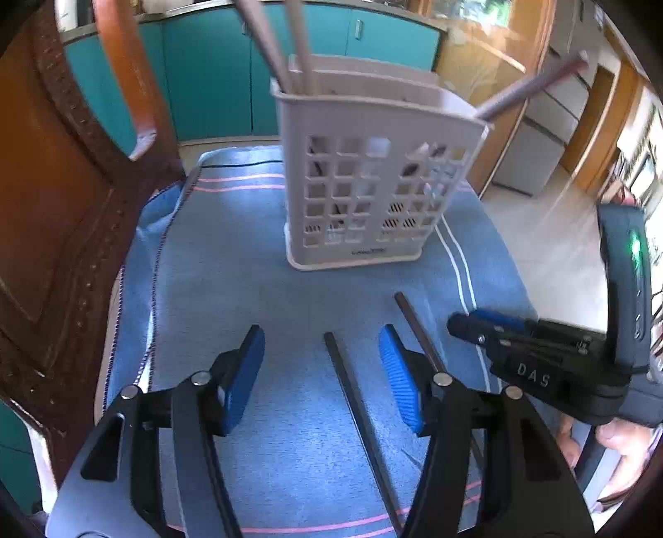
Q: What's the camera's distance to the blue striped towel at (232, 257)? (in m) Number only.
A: 0.223
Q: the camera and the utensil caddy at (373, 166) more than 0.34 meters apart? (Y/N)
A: N.
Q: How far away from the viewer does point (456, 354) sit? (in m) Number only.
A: 0.187
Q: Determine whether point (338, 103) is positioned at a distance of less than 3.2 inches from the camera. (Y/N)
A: N.
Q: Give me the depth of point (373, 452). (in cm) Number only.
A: 14.3
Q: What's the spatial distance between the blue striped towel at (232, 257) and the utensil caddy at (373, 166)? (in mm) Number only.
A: 146
